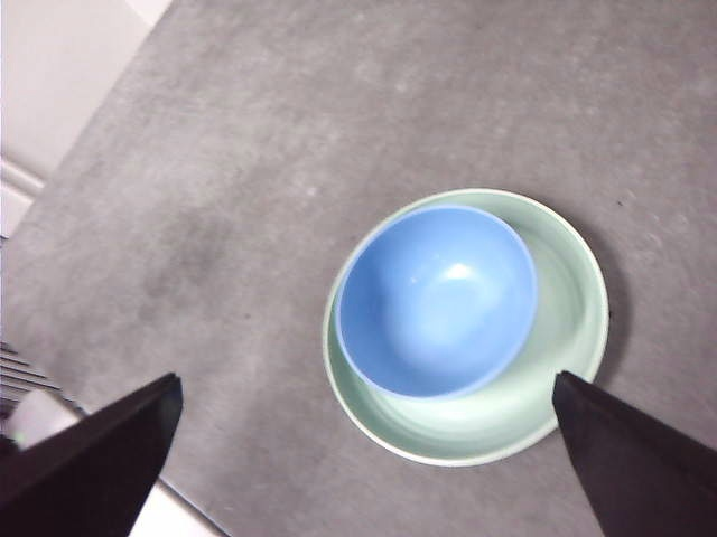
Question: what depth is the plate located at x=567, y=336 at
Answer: The plate located at x=567, y=336 sits about 334 mm away.

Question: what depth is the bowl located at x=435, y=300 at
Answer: The bowl located at x=435, y=300 sits about 383 mm away.

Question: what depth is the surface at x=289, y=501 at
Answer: The surface at x=289, y=501 sits about 371 mm away.

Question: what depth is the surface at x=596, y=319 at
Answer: The surface at x=596, y=319 sits about 313 mm away.

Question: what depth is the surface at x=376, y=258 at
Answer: The surface at x=376, y=258 sits about 380 mm away.

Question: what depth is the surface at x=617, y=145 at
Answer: The surface at x=617, y=145 sits about 373 mm away.

